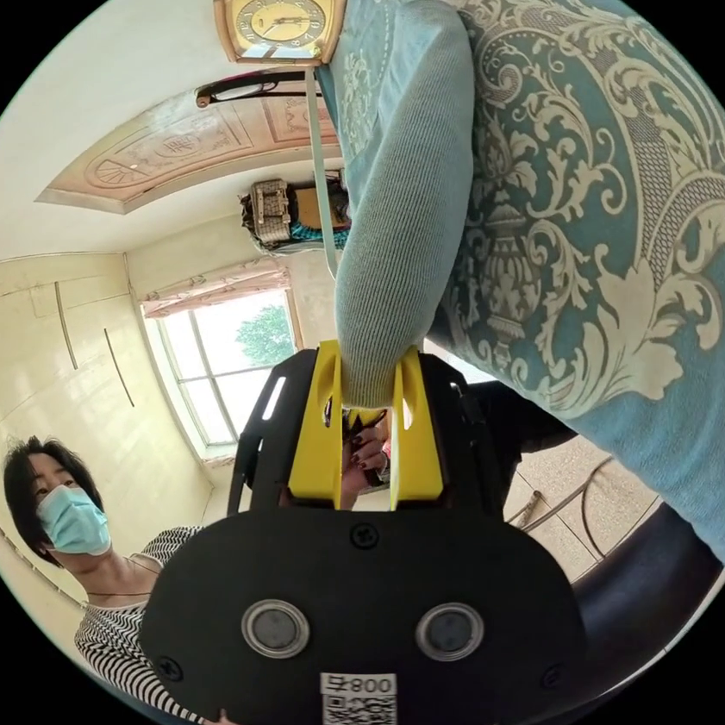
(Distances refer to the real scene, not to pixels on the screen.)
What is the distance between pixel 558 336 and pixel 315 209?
2503 mm

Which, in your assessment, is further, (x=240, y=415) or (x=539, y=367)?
(x=240, y=415)

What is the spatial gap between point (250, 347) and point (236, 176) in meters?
2.441

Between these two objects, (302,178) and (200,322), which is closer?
(302,178)

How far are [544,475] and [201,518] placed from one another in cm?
509.2

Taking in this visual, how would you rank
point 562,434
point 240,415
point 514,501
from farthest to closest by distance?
point 240,415 → point 514,501 → point 562,434

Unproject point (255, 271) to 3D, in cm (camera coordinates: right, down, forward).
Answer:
(-137.6, -114.5, 279.7)

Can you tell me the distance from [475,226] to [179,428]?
4.916m

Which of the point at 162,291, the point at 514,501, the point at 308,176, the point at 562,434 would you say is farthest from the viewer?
the point at 162,291

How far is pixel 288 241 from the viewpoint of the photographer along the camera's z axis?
7.465ft

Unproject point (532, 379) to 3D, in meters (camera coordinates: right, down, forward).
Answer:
(0.144, 0.016, 0.176)

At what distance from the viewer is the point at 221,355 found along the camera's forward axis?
3452 millimetres

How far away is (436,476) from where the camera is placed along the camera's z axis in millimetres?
65

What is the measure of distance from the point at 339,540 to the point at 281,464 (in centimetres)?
3.0

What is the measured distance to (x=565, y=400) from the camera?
0.140m

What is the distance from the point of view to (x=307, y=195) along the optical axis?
200.8cm

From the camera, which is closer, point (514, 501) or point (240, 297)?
point (514, 501)

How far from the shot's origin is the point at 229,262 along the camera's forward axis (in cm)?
273.1

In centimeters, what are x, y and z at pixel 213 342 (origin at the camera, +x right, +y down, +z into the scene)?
(-231.5, -28.8, 334.3)

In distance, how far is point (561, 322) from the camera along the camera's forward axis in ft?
0.449

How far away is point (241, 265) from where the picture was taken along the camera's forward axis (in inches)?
108.26

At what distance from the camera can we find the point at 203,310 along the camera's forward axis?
3.114 m

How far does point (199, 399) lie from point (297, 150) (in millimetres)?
3999
